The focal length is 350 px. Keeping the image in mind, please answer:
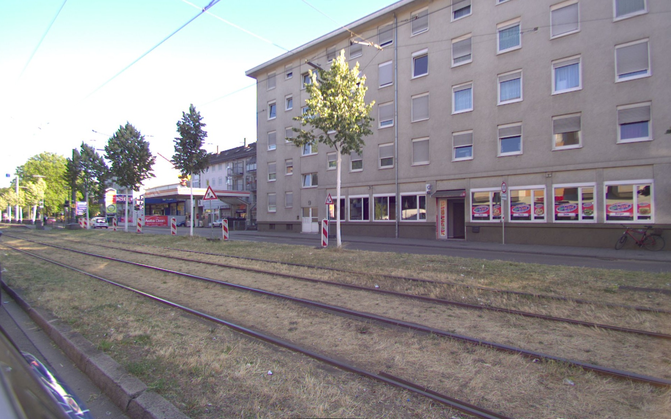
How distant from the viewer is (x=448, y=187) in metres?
20.6

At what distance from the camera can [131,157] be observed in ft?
86.3

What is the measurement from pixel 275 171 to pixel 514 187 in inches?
754

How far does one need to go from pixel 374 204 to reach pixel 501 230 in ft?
27.1

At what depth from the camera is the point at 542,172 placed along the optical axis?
1748 cm

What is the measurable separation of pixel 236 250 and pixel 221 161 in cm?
5391

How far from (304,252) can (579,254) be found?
10939 millimetres

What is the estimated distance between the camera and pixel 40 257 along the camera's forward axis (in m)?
12.8

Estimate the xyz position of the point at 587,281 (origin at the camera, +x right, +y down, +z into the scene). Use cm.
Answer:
(510, 141, 691)

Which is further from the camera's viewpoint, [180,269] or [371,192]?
[371,192]

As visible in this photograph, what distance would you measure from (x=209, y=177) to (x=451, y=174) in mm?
56598

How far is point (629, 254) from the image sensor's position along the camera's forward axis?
13.6m

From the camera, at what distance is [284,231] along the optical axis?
2986 centimetres

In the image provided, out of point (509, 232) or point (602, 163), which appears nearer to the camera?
point (602, 163)

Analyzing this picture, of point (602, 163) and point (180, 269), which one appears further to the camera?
point (602, 163)

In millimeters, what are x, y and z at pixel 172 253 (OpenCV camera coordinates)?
(-6153, 1713, 13582)

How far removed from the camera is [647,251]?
1422 centimetres

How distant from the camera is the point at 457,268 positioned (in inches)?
344

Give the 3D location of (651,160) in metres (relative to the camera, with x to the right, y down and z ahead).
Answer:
(13.62, -1.98, 14.81)

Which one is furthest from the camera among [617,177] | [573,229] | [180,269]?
[573,229]

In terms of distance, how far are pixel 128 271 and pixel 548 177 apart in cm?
1828

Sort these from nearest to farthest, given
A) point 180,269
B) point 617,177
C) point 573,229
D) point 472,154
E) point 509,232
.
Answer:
point 180,269
point 617,177
point 573,229
point 509,232
point 472,154

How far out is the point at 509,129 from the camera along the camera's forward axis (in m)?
18.5
